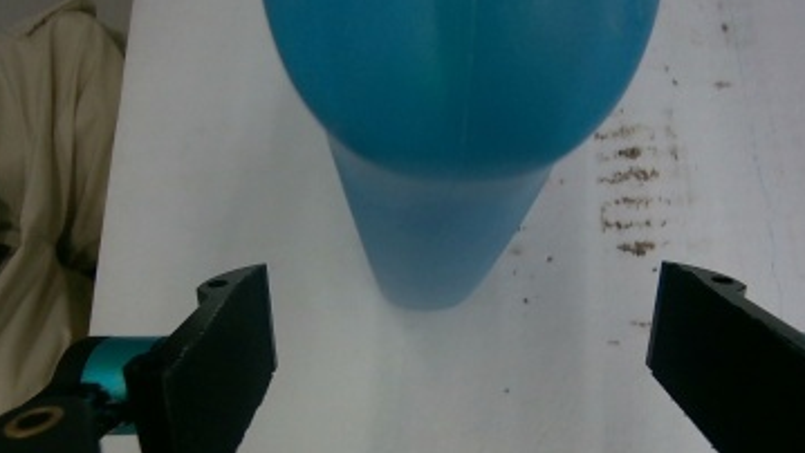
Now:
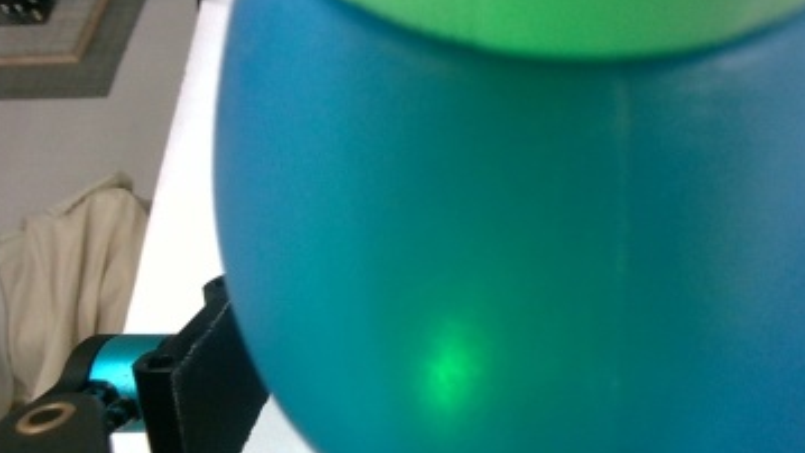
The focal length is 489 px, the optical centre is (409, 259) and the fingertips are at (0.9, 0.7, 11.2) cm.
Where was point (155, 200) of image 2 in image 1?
[129, 43]
